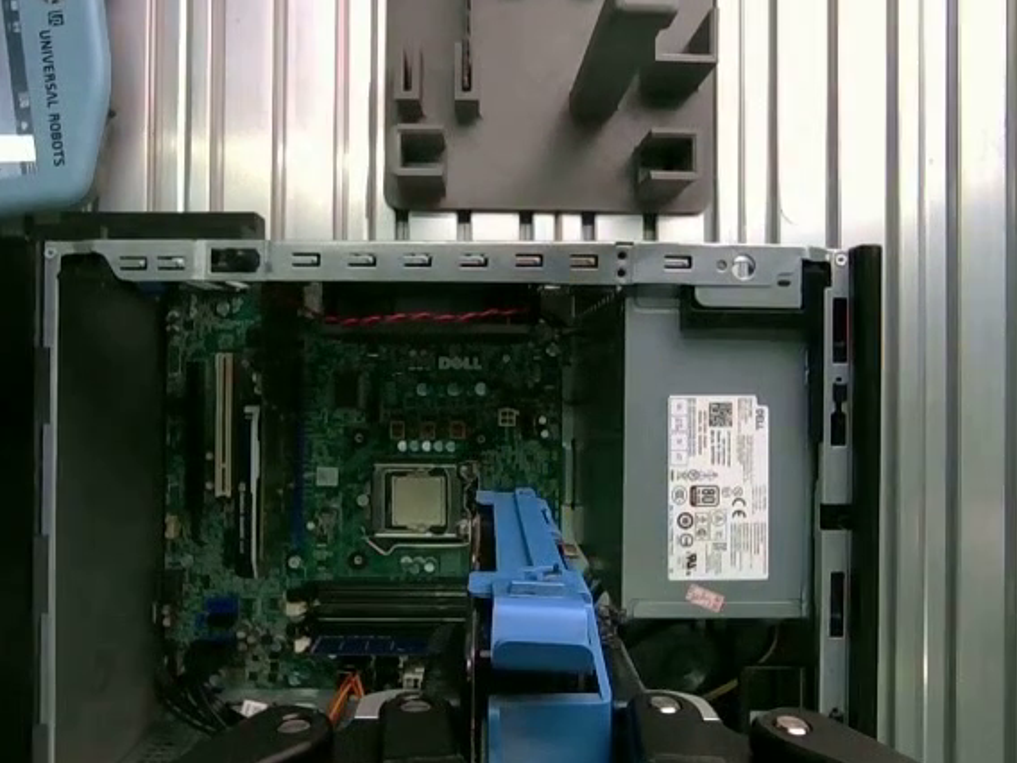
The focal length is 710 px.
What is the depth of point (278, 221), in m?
0.447
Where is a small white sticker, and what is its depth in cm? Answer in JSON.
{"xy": [717, 477], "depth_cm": 29.6}
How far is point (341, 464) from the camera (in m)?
0.434
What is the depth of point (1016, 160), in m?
0.457
